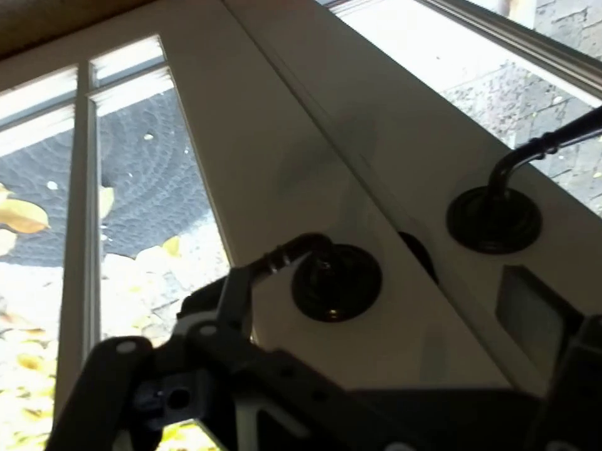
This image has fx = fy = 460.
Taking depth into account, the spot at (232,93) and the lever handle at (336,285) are 37.1 cm apart.
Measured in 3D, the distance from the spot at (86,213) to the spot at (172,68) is 30.3 cm.
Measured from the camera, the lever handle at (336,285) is 33.4 cm away.
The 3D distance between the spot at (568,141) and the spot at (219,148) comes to 34.5 cm.
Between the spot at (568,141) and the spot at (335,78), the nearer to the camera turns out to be the spot at (568,141).
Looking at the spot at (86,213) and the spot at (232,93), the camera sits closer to the spot at (86,213).
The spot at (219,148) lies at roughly 52.6 cm from the camera.
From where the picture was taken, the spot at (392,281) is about 34.2 cm away.
